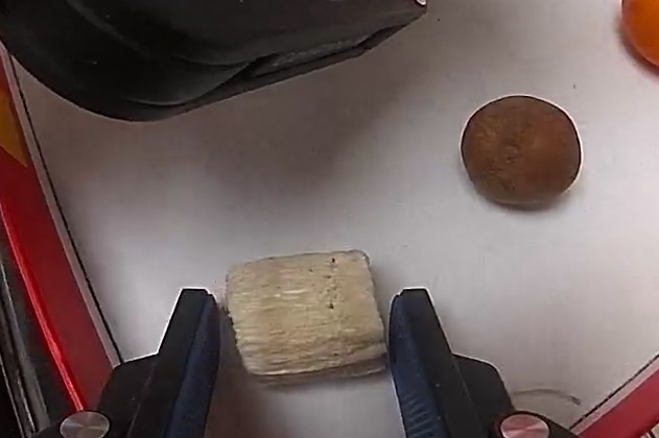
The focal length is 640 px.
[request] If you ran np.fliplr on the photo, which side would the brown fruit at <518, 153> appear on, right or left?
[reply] left
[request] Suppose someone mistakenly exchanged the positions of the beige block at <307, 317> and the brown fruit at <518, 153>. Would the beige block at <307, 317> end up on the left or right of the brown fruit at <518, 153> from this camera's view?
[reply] right
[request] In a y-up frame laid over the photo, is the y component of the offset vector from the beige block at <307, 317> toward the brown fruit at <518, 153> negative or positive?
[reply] positive
